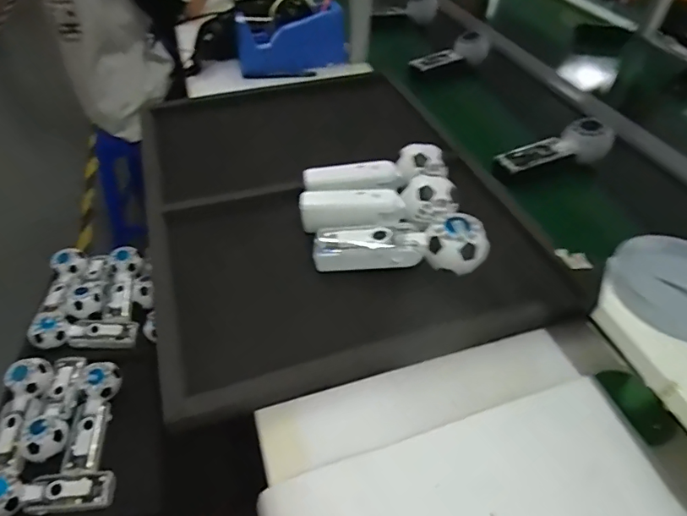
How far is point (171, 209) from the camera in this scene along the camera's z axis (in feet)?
1.837

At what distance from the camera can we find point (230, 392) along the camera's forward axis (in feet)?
1.286

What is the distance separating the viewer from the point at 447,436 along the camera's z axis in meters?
0.391

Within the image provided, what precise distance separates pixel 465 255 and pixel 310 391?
0.198m

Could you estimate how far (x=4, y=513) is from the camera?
0.606 m

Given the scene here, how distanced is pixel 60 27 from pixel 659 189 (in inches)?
53.76

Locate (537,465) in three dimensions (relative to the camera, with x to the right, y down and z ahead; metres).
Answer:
(0.151, 0.163, 0.380)

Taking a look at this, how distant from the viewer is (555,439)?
1.292ft

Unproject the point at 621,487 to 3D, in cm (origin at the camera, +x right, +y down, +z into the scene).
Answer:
(21.0, 17.4, 37.1)

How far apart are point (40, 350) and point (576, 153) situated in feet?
2.948

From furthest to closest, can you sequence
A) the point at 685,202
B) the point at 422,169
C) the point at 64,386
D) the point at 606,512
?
the point at 685,202 > the point at 64,386 > the point at 422,169 > the point at 606,512

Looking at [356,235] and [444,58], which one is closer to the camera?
[356,235]

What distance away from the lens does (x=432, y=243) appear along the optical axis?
485 millimetres

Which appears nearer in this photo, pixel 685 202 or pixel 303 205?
pixel 303 205

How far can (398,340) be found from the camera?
433mm

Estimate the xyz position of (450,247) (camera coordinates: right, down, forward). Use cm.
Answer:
(10.5, -1.0, 47.0)

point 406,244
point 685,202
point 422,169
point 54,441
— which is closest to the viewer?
point 406,244

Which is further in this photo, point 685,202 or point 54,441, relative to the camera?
point 685,202

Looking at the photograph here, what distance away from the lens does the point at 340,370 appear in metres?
0.423

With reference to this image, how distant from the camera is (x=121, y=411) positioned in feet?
2.402

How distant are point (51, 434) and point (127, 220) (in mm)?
1078

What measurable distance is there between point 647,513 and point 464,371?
16.0cm

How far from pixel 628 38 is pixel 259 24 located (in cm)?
85.2
